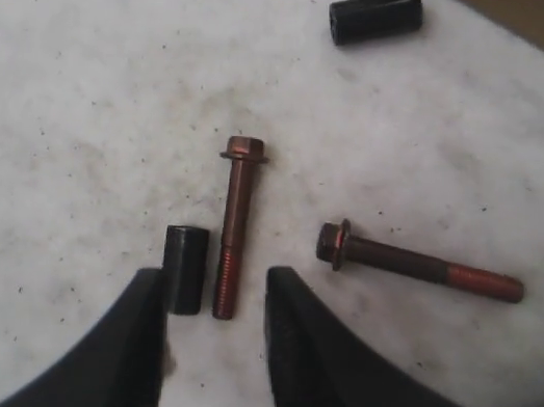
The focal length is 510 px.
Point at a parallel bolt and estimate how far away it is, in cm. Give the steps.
Pixel: (235, 218)
Edge pixels: (236, 298), (244, 137)
Apparent size = √((244 - 236)² + (298 - 137)²) = 161 px
Real size ≈ 6.7 cm
Distance = focal length × real size / apparent size = 510 × 6.7 / 161 = 21.2 cm
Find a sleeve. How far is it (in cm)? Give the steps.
Pixel: (185, 270)
Edge pixels: (178, 315), (189, 226)
Apparent size = √((189 - 178)² + (315 - 226)²) = 90 px
Real size ≈ 3.5 cm
Distance = focal length × real size / apparent size = 510 × 3.5 / 90 = 19.8 cm
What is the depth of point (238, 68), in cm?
22.5
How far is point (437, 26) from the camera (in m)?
0.214
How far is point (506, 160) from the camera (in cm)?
20.2
